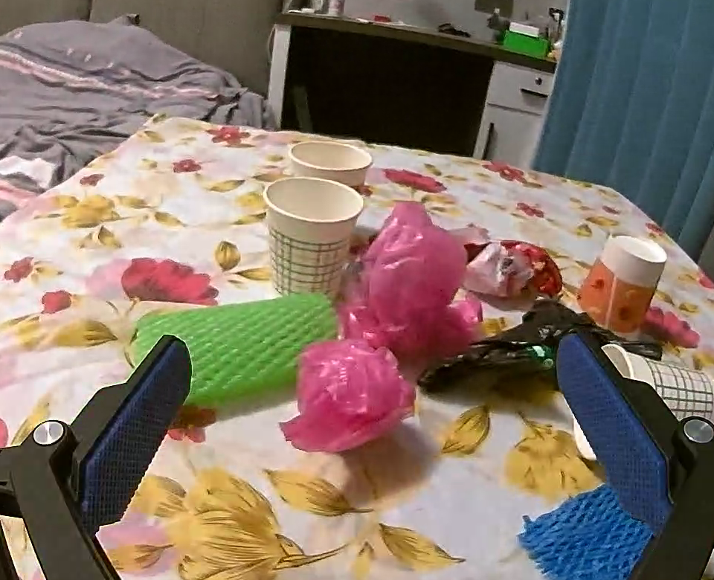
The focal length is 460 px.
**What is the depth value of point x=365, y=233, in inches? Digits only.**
17.1

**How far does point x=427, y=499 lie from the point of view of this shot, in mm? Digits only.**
212

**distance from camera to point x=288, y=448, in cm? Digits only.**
22.8

